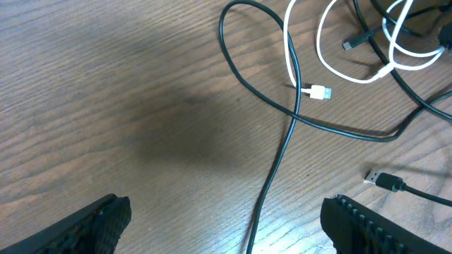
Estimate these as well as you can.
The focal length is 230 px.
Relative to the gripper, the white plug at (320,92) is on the right.
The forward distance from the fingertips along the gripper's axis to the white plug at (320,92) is 167 mm.
